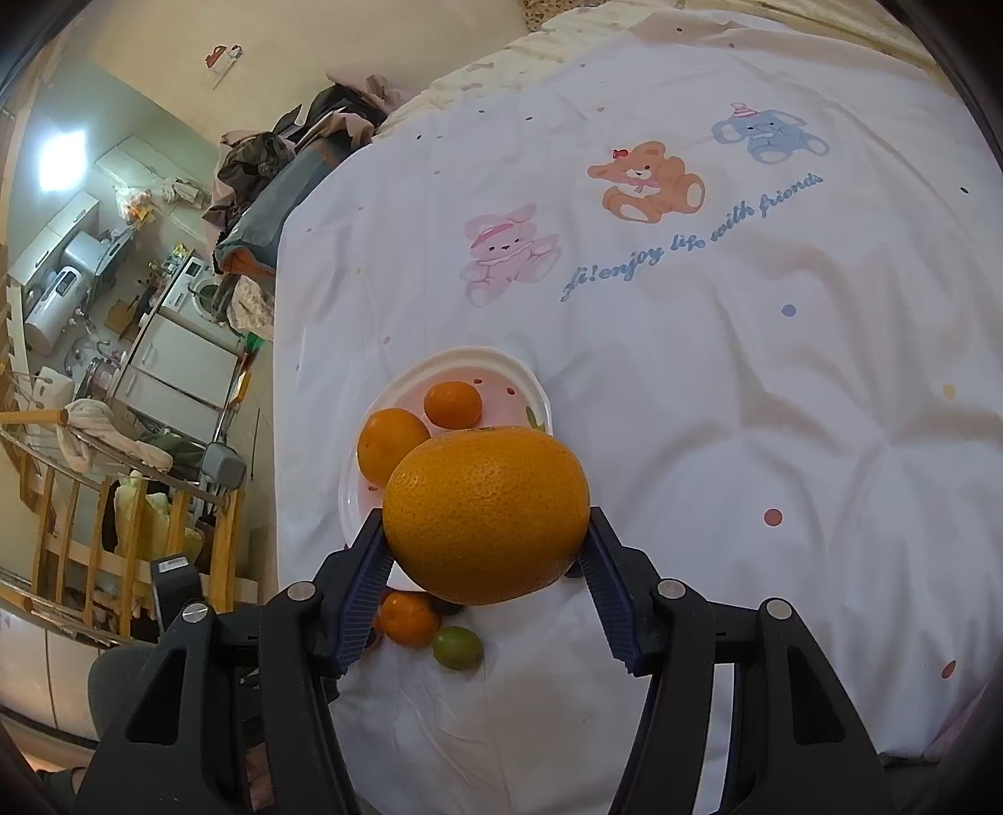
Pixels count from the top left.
Prompt: Set the gripper width for the big orange: how wide is it, in millimetres? Roughly is fine.
Response: 58 millimeters

Prompt: Could you estimate how far the big orange is from the camera, in millimetres? Roughly is fine.
Response: 94 millimeters

